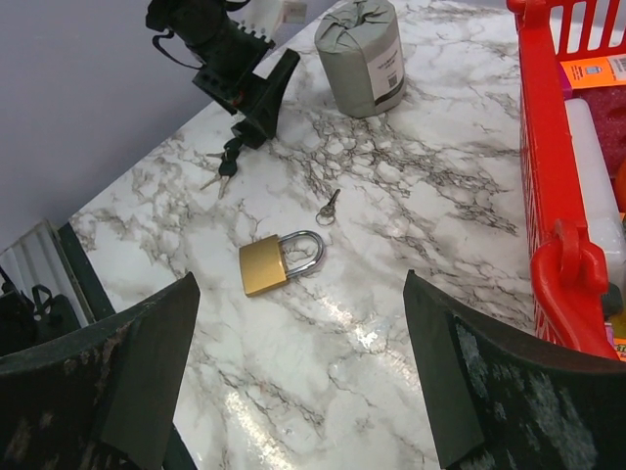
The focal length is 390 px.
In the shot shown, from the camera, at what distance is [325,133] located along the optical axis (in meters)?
0.55

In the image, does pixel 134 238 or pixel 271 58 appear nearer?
pixel 134 238

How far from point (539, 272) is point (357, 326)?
10.99 inches

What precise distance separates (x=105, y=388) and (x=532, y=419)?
86 millimetres

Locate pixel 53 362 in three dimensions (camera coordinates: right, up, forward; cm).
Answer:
(-5.0, -2.4, 7.2)

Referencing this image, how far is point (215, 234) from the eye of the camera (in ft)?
1.68

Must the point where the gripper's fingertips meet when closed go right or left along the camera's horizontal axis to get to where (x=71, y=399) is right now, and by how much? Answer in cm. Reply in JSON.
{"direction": "left", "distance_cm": 4.1}

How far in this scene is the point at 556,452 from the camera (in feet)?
0.20

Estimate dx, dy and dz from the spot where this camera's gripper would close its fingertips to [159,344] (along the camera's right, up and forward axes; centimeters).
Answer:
(-4.0, -1.2, -3.6)

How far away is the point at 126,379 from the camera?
0.09m

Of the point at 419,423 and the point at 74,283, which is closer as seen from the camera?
the point at 419,423

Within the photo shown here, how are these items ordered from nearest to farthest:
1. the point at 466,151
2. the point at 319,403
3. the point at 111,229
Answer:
1. the point at 319,403
2. the point at 466,151
3. the point at 111,229

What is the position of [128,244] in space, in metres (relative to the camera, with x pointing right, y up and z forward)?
(-0.271, -0.010, 0.553)

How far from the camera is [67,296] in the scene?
53.5cm

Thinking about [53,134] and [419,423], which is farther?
[53,134]

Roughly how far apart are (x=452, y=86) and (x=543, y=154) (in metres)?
0.43

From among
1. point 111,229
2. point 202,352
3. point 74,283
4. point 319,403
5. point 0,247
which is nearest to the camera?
point 319,403

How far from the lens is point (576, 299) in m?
0.11

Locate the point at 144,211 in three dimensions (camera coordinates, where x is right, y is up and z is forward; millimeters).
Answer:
(-261, 38, 583)

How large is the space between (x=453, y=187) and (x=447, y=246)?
0.08 meters

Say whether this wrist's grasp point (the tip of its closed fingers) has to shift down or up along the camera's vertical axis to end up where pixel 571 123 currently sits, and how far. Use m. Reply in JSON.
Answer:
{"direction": "up", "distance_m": 0.108}

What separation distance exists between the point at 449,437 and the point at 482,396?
0.03 metres

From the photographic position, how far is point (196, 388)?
40.0 centimetres

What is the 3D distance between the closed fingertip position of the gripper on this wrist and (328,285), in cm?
27.1

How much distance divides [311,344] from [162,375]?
0.28 meters

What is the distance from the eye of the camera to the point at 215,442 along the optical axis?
1.193 ft

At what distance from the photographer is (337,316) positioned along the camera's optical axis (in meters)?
0.40
